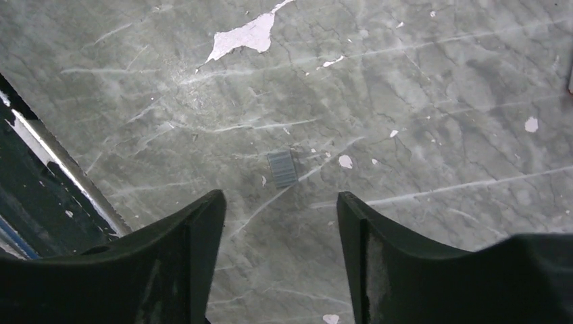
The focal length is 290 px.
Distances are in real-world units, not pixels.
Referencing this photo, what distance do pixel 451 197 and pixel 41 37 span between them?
236mm

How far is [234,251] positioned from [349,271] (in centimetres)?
8.8

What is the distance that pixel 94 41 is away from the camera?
15.1 cm

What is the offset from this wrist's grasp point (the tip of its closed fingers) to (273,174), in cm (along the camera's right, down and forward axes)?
(-0.4, -1.1, 1.5)

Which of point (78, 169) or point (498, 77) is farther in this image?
point (78, 169)

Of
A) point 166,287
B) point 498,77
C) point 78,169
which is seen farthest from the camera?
point 78,169

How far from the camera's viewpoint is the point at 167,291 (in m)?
0.08

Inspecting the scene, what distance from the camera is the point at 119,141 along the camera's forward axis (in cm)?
16.6

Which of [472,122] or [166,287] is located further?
[472,122]

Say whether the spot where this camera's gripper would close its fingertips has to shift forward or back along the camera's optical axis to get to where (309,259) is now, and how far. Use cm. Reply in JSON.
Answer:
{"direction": "forward", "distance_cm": 2.9}

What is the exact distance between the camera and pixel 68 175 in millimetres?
173

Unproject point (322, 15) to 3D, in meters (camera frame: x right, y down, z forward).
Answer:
(0.015, -0.070, 0.140)

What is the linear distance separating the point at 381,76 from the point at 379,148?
0.122ft

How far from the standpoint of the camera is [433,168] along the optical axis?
0.515ft

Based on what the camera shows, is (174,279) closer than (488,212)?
Yes

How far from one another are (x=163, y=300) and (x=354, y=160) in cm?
11.3

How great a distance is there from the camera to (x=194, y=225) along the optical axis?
10.1cm

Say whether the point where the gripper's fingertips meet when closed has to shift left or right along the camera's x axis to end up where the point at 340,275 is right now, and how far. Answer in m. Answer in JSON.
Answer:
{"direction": "right", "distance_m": 0.035}

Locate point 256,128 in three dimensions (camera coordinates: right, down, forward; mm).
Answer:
(-19, -17, 158)

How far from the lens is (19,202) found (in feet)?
0.59

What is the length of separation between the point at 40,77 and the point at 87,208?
0.08m

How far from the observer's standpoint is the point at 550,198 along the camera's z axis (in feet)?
0.52

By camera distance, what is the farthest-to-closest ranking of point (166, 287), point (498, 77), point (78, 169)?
point (78, 169) → point (498, 77) → point (166, 287)

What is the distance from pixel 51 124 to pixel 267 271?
0.15 metres

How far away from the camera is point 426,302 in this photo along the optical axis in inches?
2.20

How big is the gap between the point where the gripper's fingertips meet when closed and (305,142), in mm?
32

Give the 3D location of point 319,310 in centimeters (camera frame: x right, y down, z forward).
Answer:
(1.8, 9.7, 18.8)
